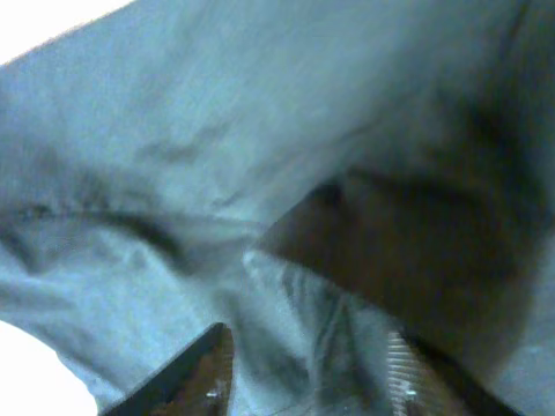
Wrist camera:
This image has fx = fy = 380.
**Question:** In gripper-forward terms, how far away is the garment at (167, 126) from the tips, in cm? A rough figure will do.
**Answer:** 10 cm in the pointing direction.

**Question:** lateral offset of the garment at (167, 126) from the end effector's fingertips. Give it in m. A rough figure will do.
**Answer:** 0.07 m to the left.

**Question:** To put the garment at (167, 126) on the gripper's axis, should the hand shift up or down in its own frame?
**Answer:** You'd move up.

